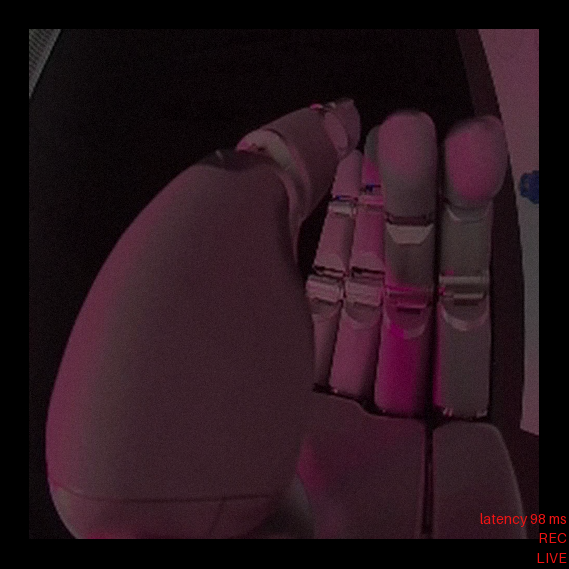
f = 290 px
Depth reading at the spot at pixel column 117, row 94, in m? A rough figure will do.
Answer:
0.84 m.
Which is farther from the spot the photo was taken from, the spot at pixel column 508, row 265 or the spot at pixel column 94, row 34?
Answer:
The spot at pixel column 94, row 34.
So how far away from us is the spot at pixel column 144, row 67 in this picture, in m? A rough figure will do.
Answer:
0.82 m.
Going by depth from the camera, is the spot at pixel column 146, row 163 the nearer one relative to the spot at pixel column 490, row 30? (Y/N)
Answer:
N.
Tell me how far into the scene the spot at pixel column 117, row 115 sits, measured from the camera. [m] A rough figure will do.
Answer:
0.82 m.
